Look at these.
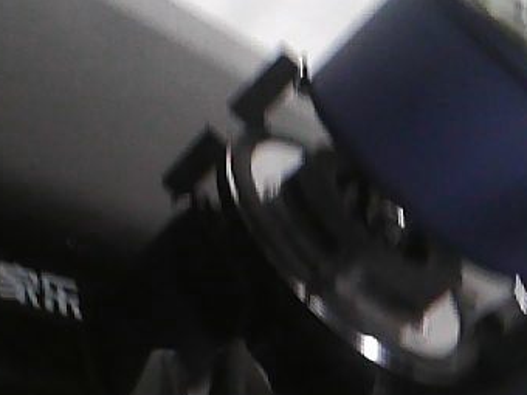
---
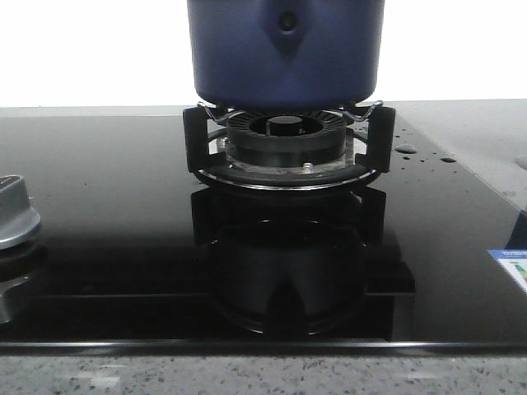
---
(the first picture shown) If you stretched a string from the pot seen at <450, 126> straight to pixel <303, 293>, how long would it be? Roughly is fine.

roughly 4in

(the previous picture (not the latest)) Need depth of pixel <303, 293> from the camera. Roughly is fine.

roughly 14in

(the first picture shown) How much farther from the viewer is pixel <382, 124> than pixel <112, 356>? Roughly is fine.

roughly 4in

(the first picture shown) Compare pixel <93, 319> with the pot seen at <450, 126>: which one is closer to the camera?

pixel <93, 319>

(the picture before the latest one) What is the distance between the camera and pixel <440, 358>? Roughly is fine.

roughly 16in

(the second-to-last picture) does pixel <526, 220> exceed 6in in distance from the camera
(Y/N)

Y

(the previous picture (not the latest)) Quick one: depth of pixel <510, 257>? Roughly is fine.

roughly 14in

